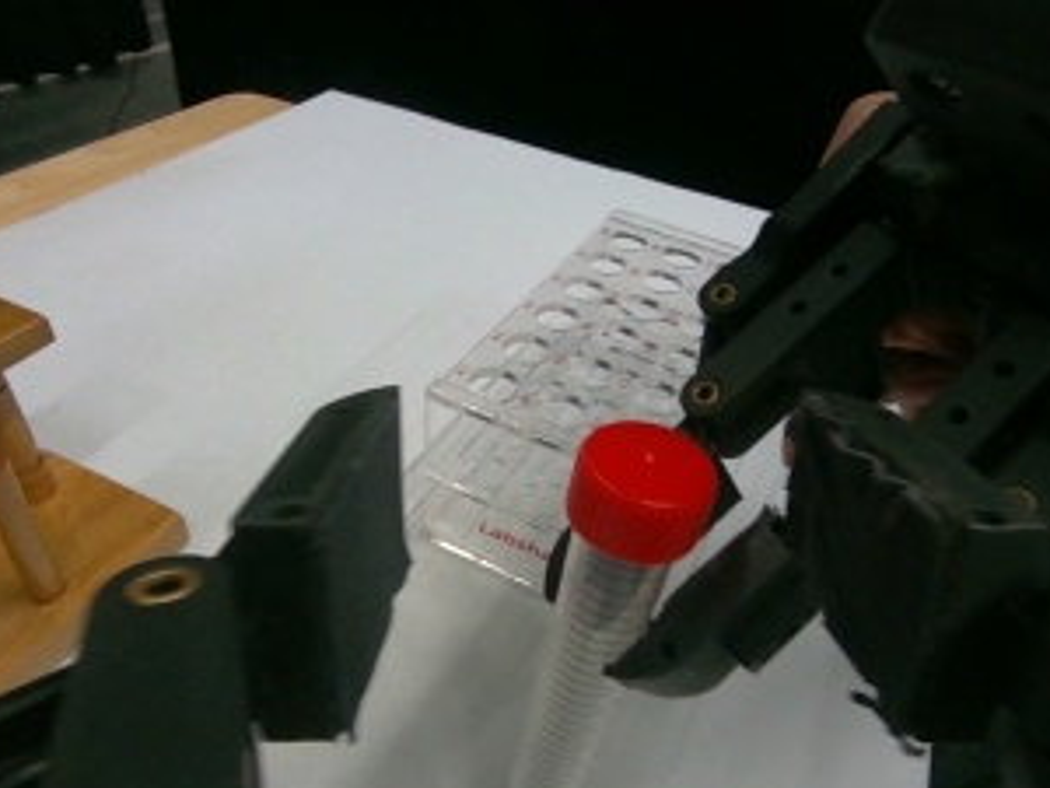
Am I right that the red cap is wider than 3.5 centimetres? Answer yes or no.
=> No.
